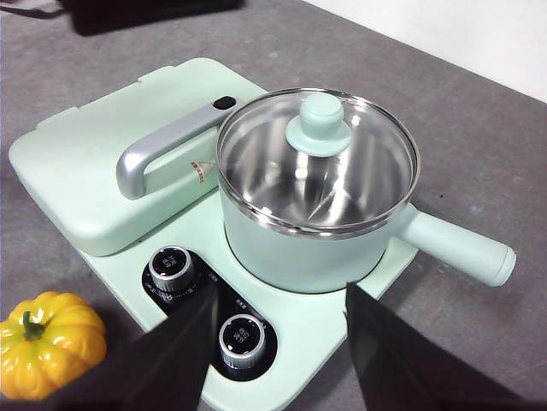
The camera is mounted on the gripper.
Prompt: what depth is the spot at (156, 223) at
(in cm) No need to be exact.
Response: The depth is 35 centimetres.

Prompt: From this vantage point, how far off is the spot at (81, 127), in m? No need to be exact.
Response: About 0.39 metres.

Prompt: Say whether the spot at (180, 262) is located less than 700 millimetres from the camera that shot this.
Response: Yes

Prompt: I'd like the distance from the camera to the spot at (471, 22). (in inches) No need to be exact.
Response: About 24 inches from the camera.

